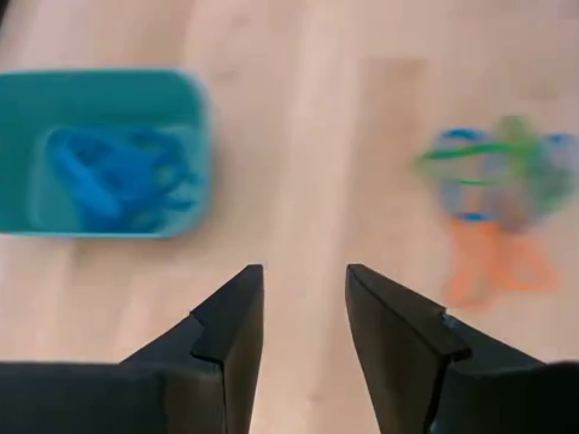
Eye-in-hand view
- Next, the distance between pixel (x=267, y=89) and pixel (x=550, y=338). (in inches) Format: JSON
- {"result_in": 10.3}
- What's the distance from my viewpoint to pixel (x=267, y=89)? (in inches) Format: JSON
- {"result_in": 11.8}
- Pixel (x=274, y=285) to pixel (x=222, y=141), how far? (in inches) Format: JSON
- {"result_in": 4.4}
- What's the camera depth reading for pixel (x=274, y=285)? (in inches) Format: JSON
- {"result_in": 10.6}
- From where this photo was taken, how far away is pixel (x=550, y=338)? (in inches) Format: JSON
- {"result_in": 10.3}
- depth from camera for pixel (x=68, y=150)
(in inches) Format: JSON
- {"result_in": 10.4}
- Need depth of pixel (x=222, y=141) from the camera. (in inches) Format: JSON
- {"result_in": 11.5}
